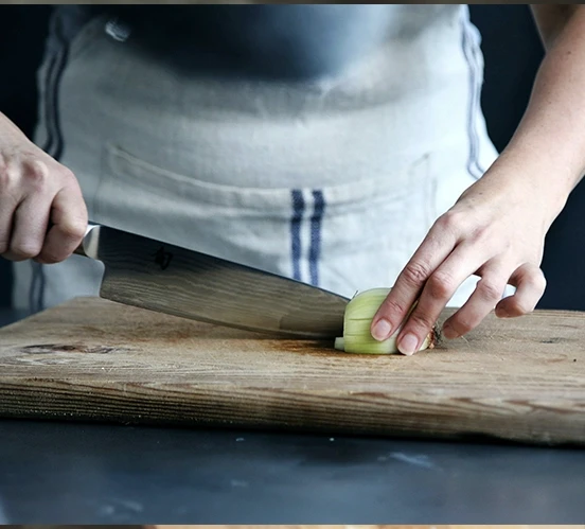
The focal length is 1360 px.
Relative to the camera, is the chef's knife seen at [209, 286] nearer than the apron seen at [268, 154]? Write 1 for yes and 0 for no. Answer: 1
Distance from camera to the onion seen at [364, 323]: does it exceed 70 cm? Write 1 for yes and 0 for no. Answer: 1
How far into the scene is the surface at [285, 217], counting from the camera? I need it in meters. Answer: 1.12 m
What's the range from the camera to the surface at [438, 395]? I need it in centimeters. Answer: 82 cm
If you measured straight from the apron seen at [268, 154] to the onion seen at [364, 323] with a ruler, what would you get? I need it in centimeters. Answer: 25 cm
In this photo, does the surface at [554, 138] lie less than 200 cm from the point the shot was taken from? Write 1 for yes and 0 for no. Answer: 1
